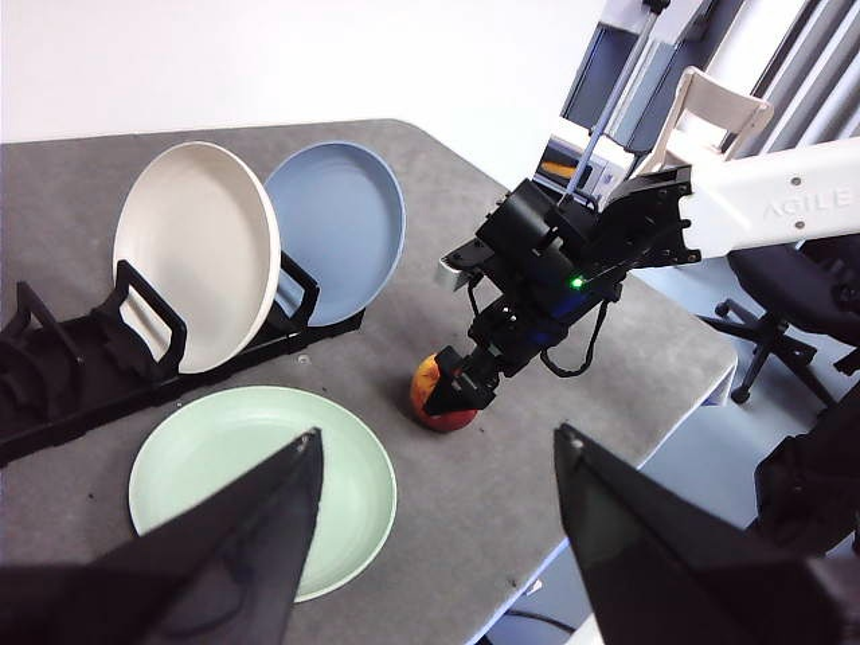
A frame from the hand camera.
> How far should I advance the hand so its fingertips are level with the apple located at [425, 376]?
41.0 cm
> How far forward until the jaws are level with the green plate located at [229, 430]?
34.7 cm
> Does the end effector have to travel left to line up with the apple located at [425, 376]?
yes
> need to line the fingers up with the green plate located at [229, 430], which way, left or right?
left
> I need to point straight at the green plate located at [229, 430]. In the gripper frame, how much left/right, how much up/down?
left: 18.2 cm; down: 20.0 cm
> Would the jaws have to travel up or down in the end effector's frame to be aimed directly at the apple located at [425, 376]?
down
